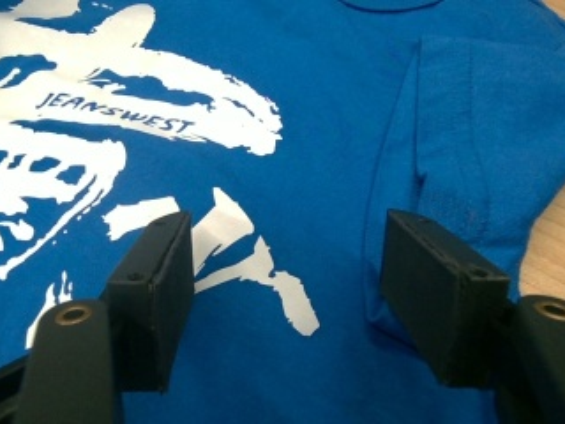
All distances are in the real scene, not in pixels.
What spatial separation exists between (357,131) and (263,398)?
9.2 cm

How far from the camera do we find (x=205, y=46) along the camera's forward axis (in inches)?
6.24

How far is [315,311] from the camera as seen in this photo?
0.103 metres

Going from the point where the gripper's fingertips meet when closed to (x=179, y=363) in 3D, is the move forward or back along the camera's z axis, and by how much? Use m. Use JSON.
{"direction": "back", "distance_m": 0.019}

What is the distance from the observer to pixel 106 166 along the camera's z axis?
0.122 m

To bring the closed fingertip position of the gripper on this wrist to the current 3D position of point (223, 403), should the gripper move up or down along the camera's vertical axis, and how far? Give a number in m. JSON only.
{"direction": "down", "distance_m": 0.039}

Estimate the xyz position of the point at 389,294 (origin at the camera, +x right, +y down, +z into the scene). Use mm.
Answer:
(24, 19, 89)

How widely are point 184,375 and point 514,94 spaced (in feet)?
0.424

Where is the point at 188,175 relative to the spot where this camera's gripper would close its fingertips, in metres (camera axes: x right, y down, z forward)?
(-0.031, -0.018, 0.010)

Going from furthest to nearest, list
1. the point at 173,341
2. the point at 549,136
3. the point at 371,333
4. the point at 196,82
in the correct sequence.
the point at 196,82 → the point at 549,136 → the point at 371,333 → the point at 173,341

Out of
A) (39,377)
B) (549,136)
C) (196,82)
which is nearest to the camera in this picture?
(39,377)

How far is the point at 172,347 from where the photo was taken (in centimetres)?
7.2

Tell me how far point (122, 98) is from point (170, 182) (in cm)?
4.6

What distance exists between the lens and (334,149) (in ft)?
0.438

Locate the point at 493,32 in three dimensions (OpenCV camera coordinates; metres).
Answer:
(0.089, -0.076, 0.169)

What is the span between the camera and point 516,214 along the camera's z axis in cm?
10.2

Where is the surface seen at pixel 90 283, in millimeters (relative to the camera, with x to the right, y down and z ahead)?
(-53, 20, 102)

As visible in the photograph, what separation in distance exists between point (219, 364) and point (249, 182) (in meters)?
0.056

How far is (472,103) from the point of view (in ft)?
0.415

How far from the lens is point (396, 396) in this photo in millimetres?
90

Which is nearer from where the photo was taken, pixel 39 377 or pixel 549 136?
pixel 39 377

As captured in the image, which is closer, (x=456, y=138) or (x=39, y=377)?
(x=39, y=377)

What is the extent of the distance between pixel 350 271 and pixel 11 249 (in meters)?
0.098

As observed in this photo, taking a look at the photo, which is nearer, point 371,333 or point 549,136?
point 371,333

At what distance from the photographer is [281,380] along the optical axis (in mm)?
93

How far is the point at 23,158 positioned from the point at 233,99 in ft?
0.248

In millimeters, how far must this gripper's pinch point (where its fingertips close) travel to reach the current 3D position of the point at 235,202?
19
